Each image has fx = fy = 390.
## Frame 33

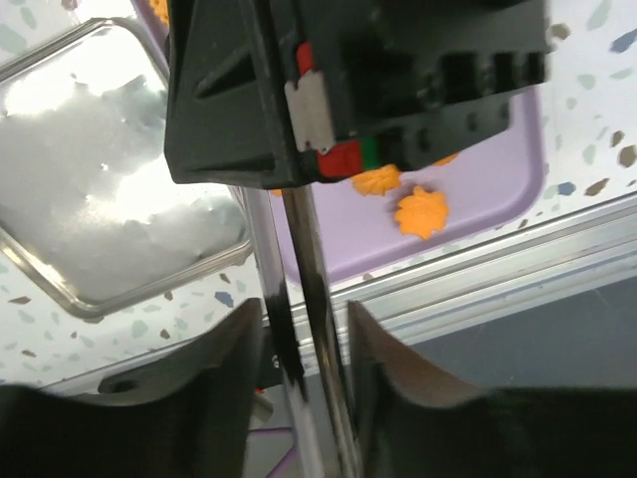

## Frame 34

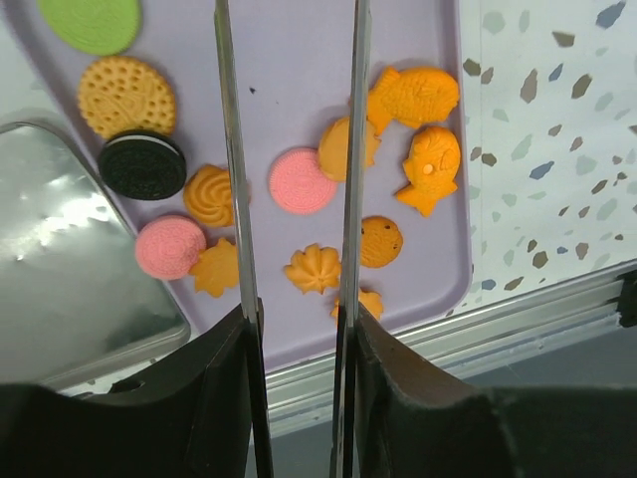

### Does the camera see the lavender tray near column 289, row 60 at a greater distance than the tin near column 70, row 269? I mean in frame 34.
no

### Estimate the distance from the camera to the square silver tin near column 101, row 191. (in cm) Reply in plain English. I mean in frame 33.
About 28.7 cm.

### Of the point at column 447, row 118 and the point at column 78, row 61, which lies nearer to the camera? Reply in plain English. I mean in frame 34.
The point at column 78, row 61, by the look of it.

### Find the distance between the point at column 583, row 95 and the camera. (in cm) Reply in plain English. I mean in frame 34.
Roughly 26.6 cm.

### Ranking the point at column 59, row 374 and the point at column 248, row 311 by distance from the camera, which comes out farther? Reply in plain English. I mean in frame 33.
The point at column 59, row 374, by depth.

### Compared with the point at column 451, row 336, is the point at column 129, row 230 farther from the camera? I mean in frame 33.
no

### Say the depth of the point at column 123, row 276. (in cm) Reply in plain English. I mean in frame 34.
Its depth is about 27.1 cm.

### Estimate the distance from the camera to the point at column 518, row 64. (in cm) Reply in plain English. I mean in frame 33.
Approximately 7.5 cm.

